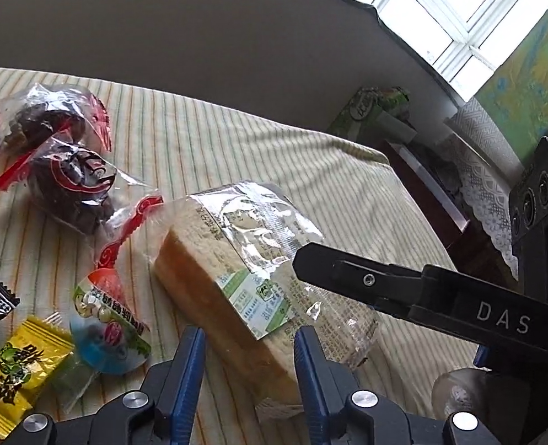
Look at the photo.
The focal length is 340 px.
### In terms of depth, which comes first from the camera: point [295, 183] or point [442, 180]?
point [295, 183]

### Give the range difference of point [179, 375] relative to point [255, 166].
about -186 millimeters

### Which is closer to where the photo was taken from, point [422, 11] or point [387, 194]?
point [387, 194]

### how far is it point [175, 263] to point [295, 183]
about 166 millimeters

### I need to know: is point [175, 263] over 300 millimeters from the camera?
nope

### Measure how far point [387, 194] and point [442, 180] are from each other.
about 803 millimeters

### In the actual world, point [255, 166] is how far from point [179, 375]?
about 206 millimeters

